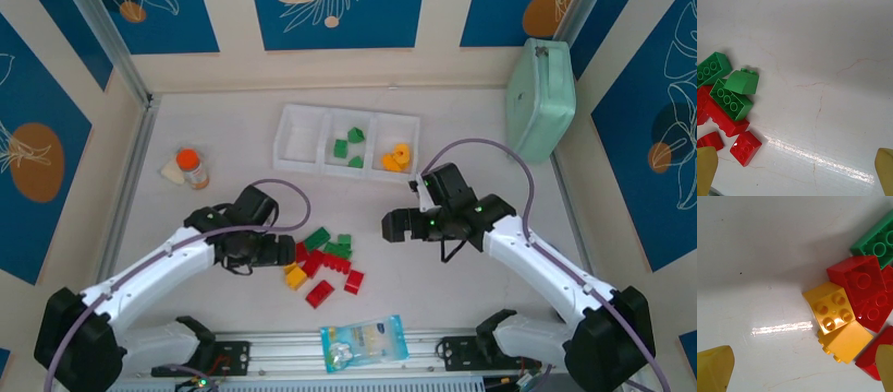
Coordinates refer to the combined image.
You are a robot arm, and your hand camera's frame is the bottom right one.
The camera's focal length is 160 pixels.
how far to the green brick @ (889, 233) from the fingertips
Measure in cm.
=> 12.7
